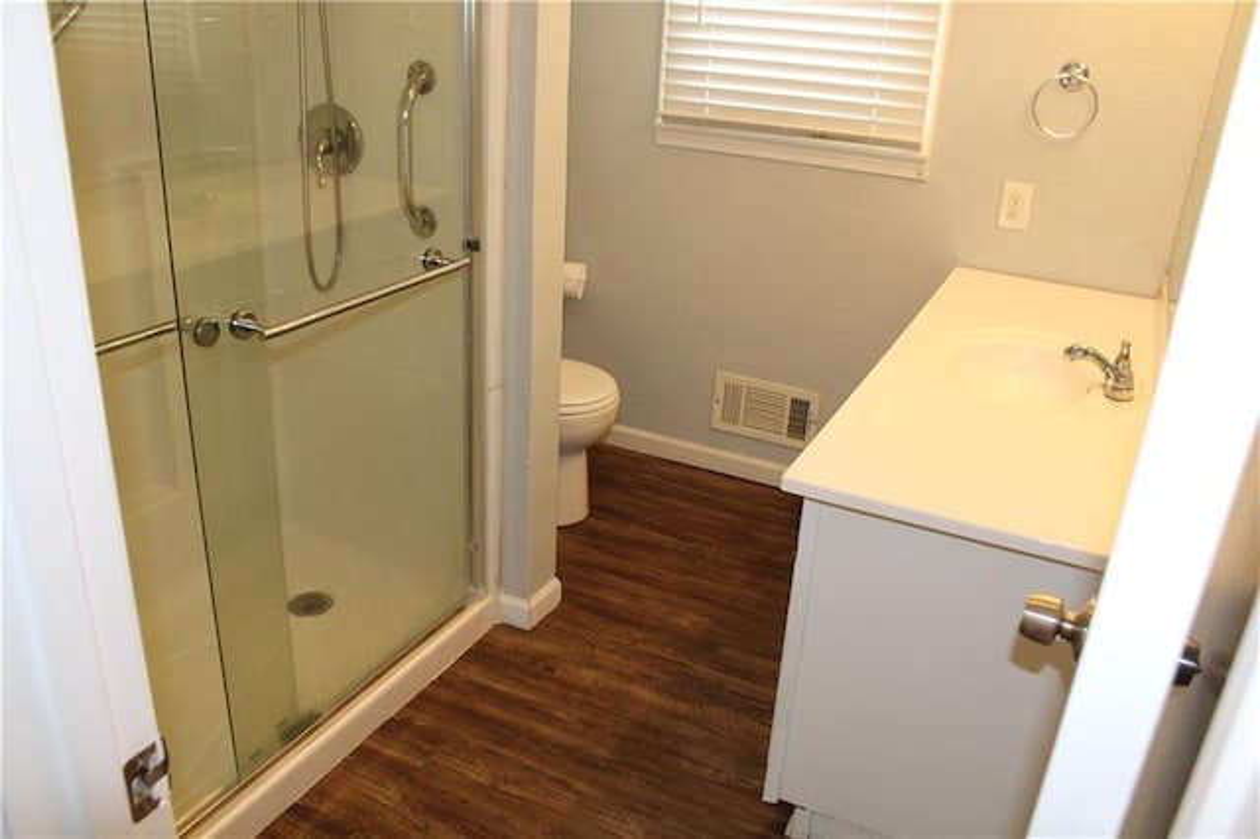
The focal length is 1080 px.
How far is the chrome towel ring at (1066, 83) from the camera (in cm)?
281.4
